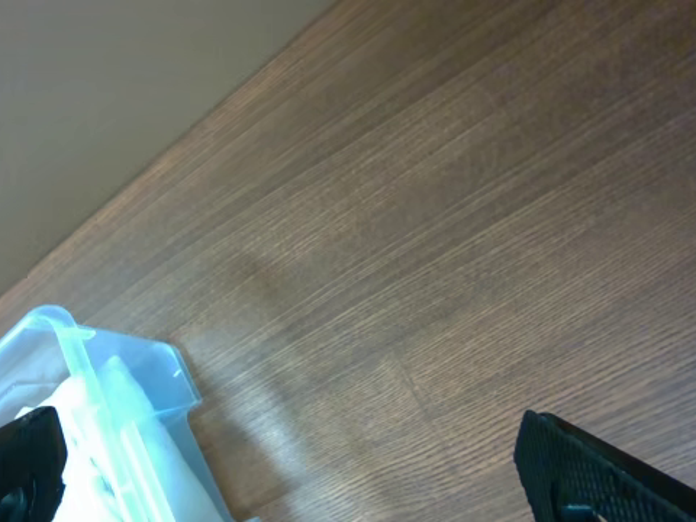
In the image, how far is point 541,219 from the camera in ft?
1.139

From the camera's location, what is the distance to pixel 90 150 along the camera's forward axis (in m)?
0.407

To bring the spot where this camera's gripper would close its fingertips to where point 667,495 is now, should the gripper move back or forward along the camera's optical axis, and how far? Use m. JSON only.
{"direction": "back", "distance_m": 0.028}

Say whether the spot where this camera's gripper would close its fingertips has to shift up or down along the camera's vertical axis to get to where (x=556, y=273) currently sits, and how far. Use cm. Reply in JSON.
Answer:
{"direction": "up", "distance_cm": 2.6}

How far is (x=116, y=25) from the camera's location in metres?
0.330

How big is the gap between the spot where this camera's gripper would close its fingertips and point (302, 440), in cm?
29.4

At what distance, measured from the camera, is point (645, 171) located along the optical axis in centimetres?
33.4

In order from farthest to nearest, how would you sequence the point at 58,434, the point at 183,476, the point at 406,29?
the point at 406,29
the point at 183,476
the point at 58,434

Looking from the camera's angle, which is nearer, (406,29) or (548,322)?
(548,322)

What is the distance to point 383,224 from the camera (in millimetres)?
381

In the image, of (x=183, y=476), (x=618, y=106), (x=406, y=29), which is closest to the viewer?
(x=183, y=476)

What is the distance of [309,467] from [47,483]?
304mm

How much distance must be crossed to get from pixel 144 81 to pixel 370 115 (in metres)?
0.195

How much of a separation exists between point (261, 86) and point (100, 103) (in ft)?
0.477

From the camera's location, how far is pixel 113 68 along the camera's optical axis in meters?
0.356

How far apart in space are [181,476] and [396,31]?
15.51 inches

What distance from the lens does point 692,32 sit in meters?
0.342

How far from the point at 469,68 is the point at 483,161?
0.263ft

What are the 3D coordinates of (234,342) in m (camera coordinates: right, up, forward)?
(-0.099, -0.071, 0.400)

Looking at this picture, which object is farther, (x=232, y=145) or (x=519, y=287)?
(x=232, y=145)

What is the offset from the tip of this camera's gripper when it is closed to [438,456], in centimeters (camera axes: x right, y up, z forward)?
(7.2, -10.2, 24.3)

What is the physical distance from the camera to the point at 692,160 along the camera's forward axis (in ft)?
1.075

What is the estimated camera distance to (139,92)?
389 millimetres

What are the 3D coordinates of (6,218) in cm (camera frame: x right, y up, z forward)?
(-32.3, 4.1, 41.3)

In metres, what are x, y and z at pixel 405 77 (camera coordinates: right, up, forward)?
(0.047, 0.154, 0.399)

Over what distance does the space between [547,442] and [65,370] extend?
39.3cm

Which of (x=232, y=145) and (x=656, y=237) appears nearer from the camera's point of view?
(x=656, y=237)
